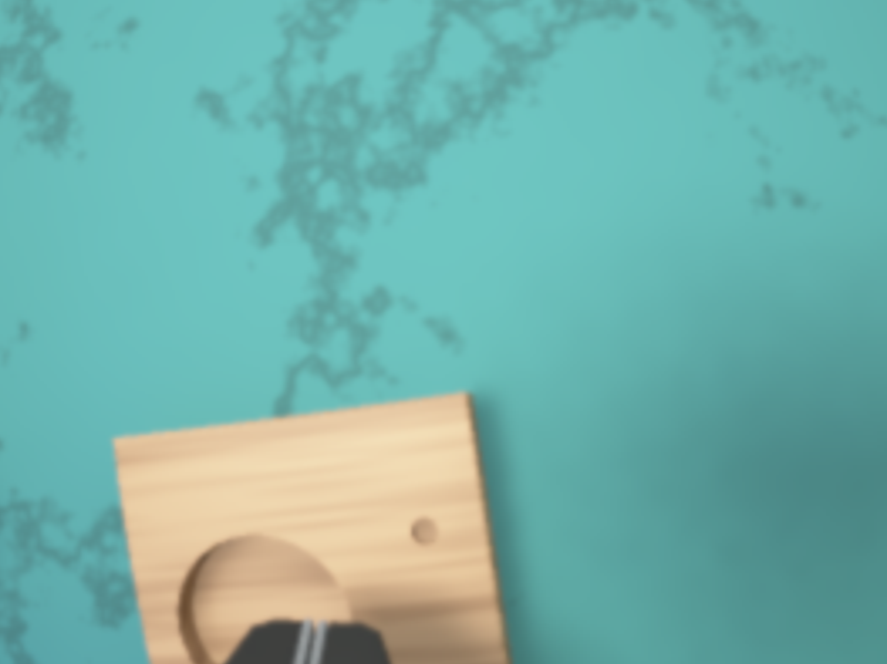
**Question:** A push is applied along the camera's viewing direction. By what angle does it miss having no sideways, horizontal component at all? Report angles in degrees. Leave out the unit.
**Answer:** 7

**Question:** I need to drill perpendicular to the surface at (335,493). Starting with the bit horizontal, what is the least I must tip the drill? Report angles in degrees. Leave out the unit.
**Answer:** 90

